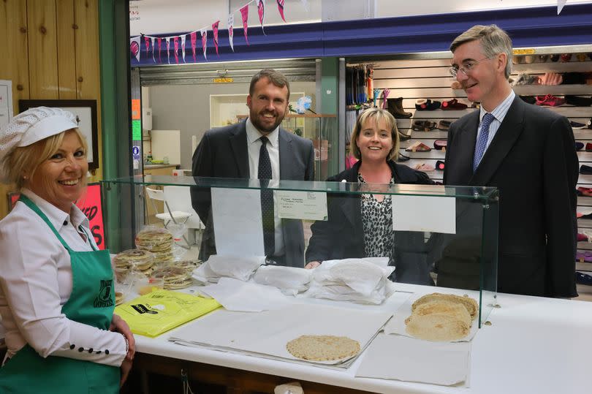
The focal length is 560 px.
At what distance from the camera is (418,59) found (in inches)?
240

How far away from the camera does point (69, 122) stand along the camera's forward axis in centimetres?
181

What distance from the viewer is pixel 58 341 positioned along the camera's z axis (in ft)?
5.39

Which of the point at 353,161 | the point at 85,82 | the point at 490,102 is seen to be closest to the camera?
the point at 490,102

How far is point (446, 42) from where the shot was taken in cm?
586

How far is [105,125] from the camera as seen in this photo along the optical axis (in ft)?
11.2

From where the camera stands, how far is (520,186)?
2.53m

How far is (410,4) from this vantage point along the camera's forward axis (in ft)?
20.7

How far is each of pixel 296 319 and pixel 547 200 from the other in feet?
4.16

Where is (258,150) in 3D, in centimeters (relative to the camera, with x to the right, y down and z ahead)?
(-23, -28, 339)

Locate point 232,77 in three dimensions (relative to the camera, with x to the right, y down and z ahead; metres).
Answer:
(-0.82, -1.54, 7.23)

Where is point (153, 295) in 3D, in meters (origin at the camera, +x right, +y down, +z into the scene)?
(-0.58, 0.40, 2.29)

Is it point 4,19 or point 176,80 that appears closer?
point 4,19

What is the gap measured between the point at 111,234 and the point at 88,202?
0.57m

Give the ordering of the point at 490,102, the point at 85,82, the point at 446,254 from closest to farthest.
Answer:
the point at 446,254 < the point at 490,102 < the point at 85,82

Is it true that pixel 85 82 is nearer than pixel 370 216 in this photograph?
No

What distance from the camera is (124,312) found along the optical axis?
2119 mm

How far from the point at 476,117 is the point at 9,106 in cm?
230

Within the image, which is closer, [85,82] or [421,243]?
[421,243]

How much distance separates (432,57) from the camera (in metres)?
6.02

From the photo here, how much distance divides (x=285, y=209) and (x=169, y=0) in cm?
617

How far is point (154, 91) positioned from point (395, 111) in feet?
14.5

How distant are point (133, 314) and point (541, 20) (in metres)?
5.03
